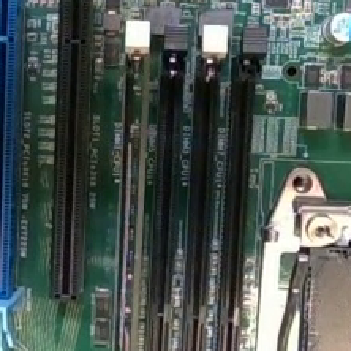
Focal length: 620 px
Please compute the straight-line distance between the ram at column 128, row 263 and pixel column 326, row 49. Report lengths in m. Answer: 0.085 meters.
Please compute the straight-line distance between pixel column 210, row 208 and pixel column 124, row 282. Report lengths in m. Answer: 0.034 meters.
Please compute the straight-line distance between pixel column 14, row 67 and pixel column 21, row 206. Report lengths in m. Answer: 0.043 meters.
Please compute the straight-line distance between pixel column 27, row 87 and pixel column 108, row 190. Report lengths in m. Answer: 0.039 meters.
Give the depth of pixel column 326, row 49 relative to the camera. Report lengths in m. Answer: 0.187 meters.
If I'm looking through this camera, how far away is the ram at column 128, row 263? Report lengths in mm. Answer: 189 millimeters.
